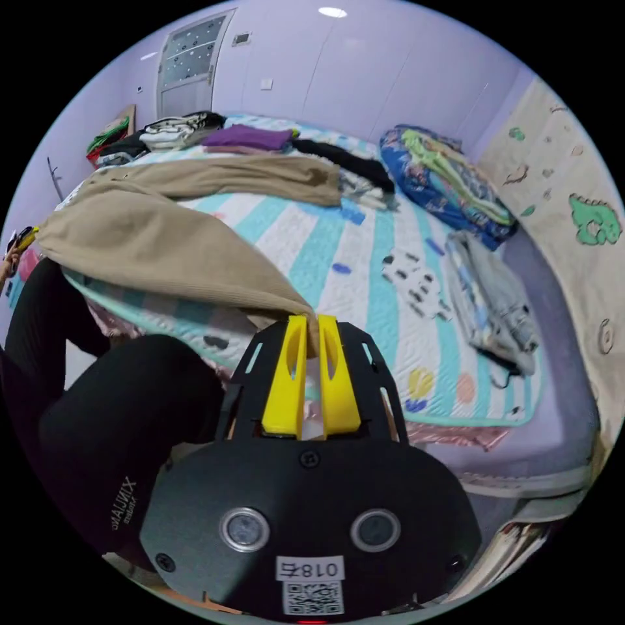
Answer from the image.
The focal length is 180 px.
depth of pixel (305, 456)
[cm] Use a full sentence.

Looking through the camera, pixel (305, 456) is about 4.6 cm away.

Depth to pixel (377, 267), please. [cm] Use a full sentence.

Judging by eye, pixel (377, 267) is 35.4 cm from the camera.

Estimate the camera's range to pixel (278, 205). [cm] Use a full sentence.

Pixel (278, 205) is at a depth of 36.0 cm.

Which is the more distant of pixel (382, 310) and pixel (343, 254)? Use a full sentence.

Out of pixel (382, 310) and pixel (343, 254), the one further from the camera is pixel (343, 254).

Distance of pixel (436, 223) from the lens in cm? Use a full sentence.

The distance between the lens and pixel (436, 223) is 55.0 cm.

distance from camera to pixel (432, 397) in cm? Use a full sentence.

Pixel (432, 397) is at a depth of 25.5 cm.

Any idea how far pixel (432, 397) is from pixel (436, 223) in cm? Use a full sentence.

The 3D distance between pixel (432, 397) and pixel (436, 223) comes to 63.1 cm.

Please determine how far apart pixel (382, 310) and pixel (377, 267) are. [cm] Use a full sentence.

The distance from pixel (382, 310) to pixel (377, 267) is 11.2 cm.

